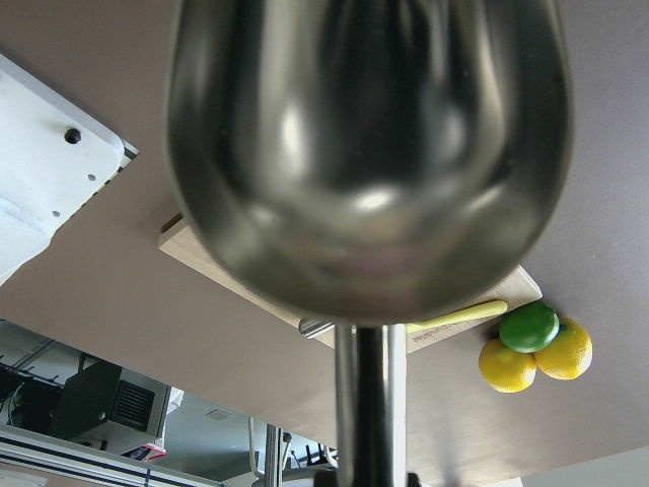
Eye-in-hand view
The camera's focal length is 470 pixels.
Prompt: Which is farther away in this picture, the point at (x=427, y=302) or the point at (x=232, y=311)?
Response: The point at (x=232, y=311).

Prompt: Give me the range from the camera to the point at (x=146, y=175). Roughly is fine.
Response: ~392 millimetres.

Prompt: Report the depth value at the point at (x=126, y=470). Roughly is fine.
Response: ~1142 millimetres.

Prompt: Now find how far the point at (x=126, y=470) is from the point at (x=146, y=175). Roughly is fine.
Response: ~1025 millimetres.

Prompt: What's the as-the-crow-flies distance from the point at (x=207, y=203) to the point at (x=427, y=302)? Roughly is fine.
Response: ~63 millimetres.

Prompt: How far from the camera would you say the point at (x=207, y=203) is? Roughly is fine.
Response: ~124 millimetres.

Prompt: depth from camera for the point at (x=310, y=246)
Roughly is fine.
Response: ~116 millimetres.

